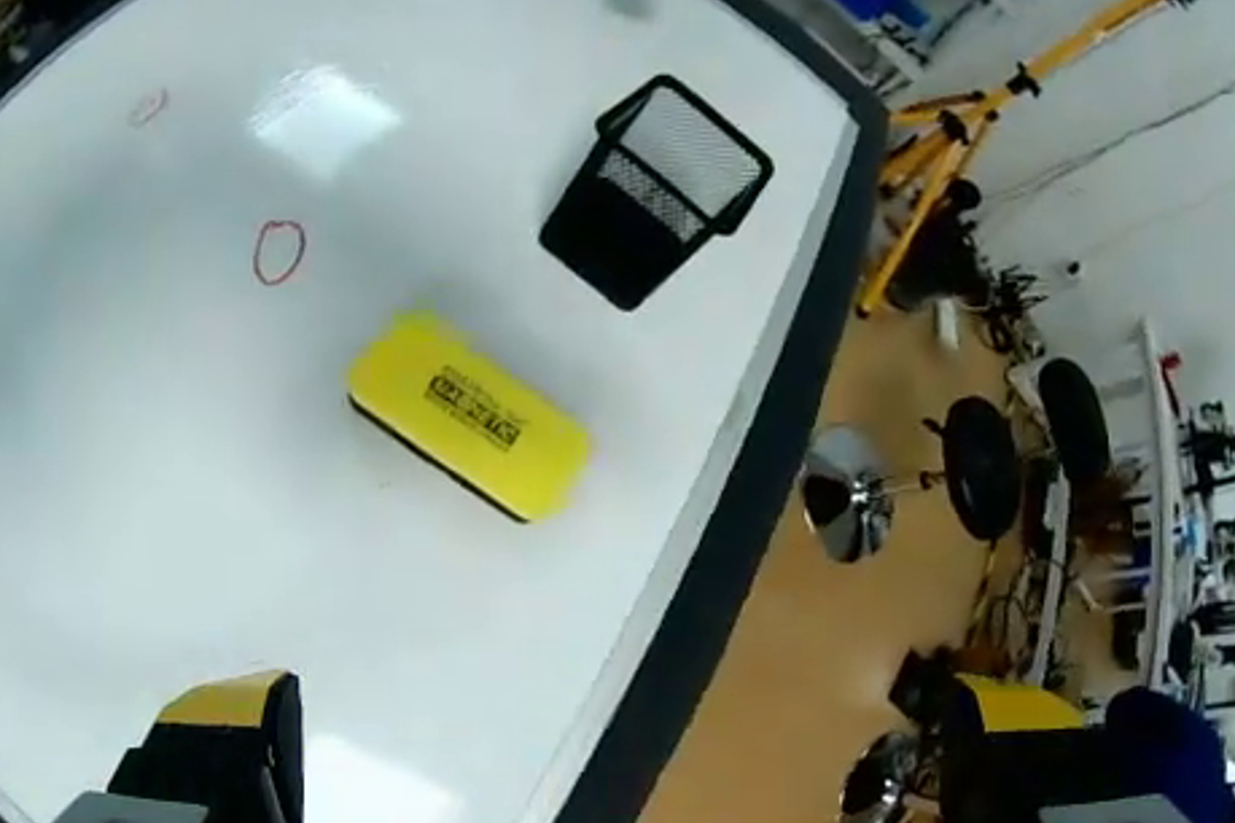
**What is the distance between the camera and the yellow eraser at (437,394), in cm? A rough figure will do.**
Around 24 centimetres.

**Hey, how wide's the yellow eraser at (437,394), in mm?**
Around 51 millimetres across.

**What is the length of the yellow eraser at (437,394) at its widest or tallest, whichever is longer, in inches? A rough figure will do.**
My estimate is 4 inches.

